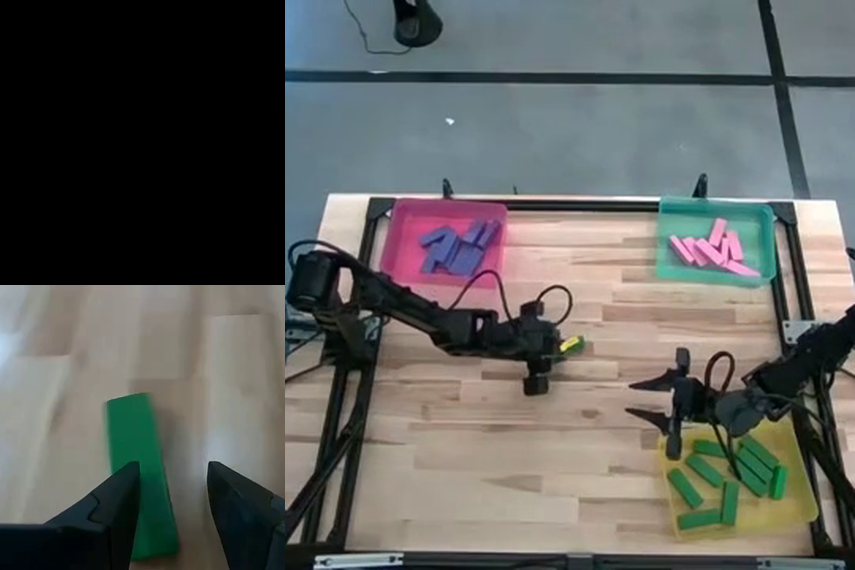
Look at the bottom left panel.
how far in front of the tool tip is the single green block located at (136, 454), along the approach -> 0.9 cm.
